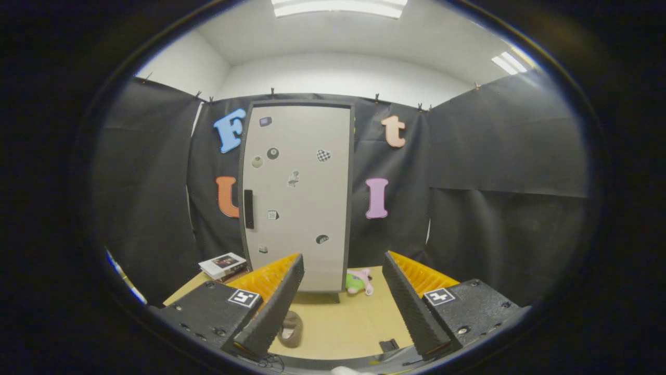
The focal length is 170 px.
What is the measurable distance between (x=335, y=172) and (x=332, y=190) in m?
0.070

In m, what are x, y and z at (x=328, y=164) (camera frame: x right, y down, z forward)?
(-0.032, -0.093, 0.545)

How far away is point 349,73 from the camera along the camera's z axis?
3.744ft

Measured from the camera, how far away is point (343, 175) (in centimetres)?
55.2

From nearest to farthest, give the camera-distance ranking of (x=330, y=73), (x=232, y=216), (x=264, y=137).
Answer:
(x=264, y=137)
(x=232, y=216)
(x=330, y=73)

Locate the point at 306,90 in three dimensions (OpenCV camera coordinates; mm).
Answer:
(-252, -914, 1112)

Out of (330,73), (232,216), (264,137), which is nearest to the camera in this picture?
(264,137)

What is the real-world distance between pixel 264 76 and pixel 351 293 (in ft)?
6.616

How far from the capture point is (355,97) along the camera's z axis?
44.51 inches

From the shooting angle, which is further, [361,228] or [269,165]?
[361,228]

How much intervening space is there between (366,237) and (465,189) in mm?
775

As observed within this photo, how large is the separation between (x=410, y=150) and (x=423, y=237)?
767mm

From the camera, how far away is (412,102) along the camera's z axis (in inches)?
45.10

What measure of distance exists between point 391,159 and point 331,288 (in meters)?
1.000

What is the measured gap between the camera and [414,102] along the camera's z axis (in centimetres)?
114.5

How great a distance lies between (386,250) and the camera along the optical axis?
1.156m

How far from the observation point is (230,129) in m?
0.965

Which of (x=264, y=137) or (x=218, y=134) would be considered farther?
(x=218, y=134)

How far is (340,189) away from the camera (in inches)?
21.78

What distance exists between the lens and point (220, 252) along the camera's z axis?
904 mm

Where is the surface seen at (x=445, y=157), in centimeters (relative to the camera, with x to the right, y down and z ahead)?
(72.2, -25.2, 94.2)

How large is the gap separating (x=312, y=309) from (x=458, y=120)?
4.744 ft

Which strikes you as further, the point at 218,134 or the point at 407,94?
the point at 407,94
